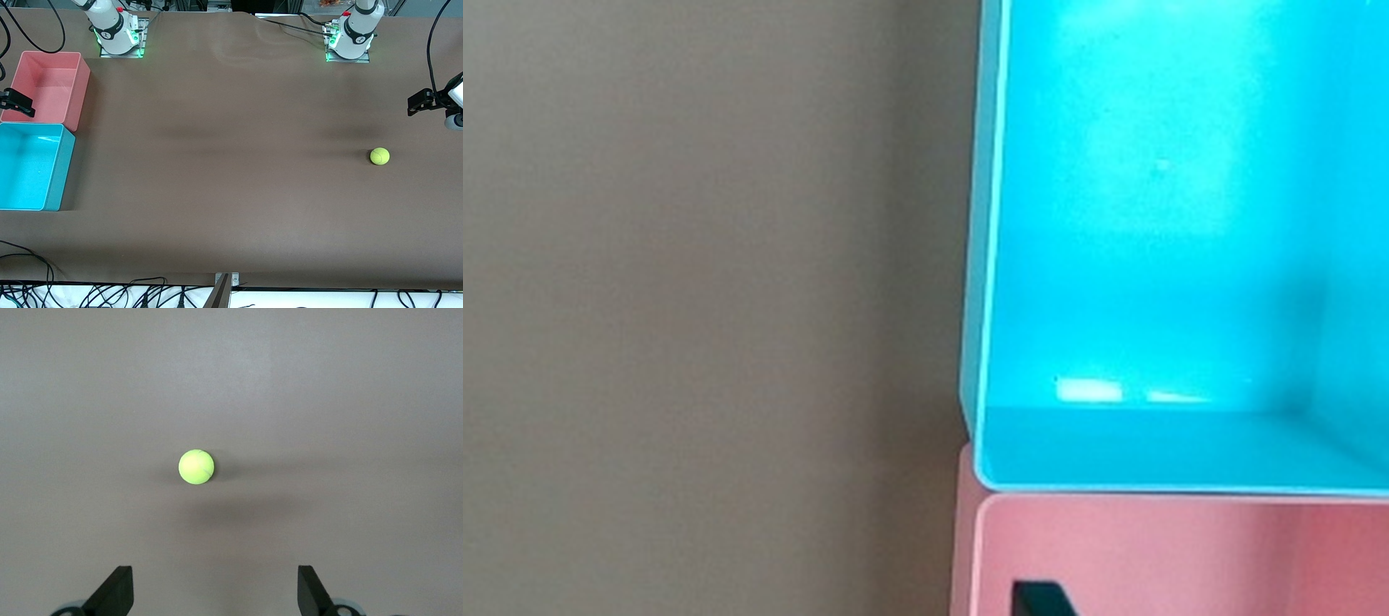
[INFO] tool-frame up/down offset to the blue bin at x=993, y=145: Up 0.073 metres.
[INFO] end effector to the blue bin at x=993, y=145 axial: 0.324 metres.
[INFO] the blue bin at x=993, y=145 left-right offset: Right 0.110 metres.
